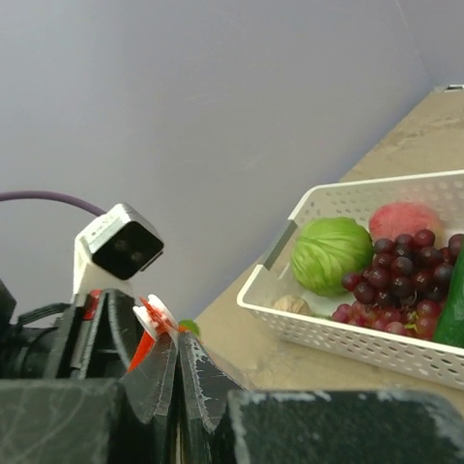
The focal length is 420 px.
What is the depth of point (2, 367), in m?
0.281
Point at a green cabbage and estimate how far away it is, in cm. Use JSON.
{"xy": [334, 244], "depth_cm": 48.1}
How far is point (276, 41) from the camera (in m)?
0.640
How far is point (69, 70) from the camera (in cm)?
56.6
